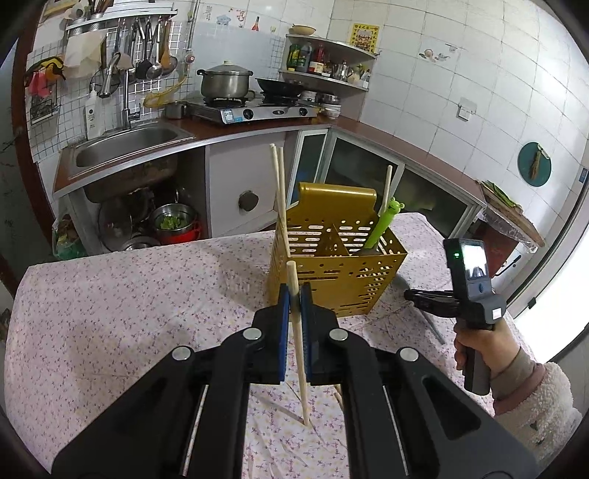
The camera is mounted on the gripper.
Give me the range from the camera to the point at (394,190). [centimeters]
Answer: 129.4 centimeters.
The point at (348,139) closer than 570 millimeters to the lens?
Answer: No.
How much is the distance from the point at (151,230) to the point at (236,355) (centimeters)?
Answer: 114.3 centimeters.
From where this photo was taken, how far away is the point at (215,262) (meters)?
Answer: 0.351 meters.
